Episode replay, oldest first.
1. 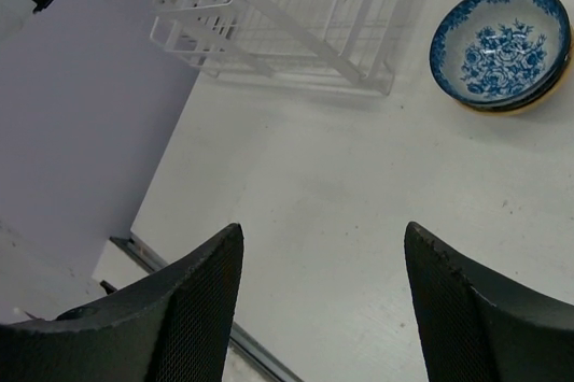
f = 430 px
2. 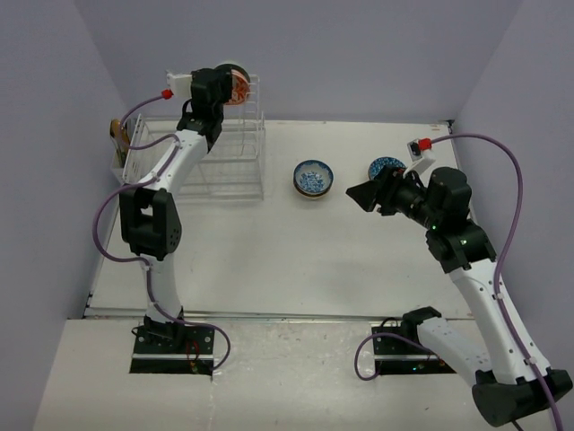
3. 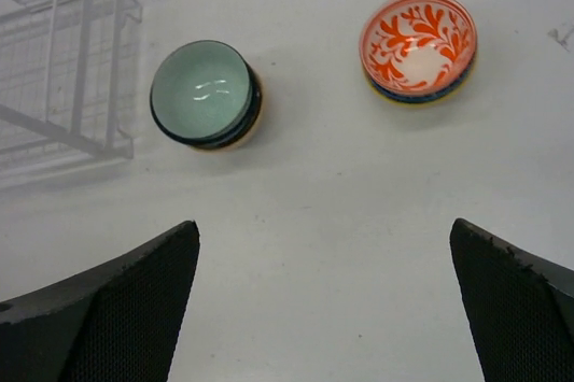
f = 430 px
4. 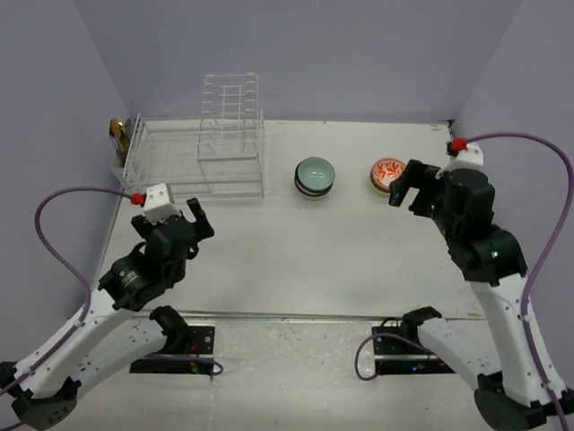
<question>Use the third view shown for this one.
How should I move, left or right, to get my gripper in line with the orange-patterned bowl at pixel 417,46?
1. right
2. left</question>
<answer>1</answer>
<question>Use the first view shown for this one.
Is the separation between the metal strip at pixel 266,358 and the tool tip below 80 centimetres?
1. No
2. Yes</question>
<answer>2</answer>
